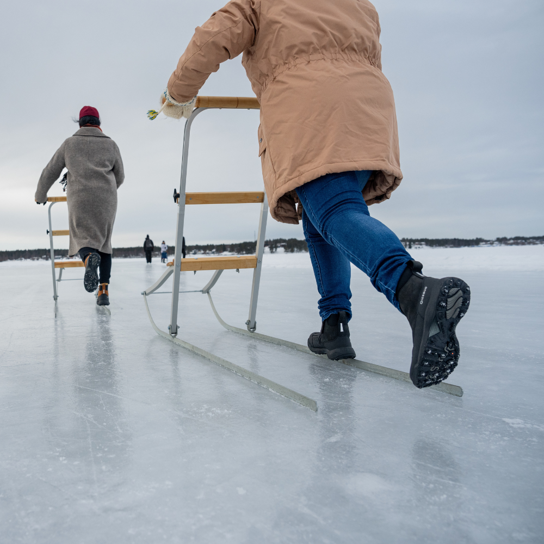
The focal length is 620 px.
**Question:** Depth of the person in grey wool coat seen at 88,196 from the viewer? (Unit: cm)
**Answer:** 419.0 cm.

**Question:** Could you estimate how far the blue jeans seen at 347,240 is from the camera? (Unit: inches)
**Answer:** 75.6 in.

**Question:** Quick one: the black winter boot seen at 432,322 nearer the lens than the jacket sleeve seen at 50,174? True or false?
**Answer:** True.

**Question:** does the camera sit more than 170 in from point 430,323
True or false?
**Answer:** False.

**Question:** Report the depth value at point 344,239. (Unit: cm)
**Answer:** 192.9 cm.

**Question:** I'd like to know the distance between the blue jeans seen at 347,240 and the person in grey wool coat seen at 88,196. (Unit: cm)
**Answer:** 274.1 cm.

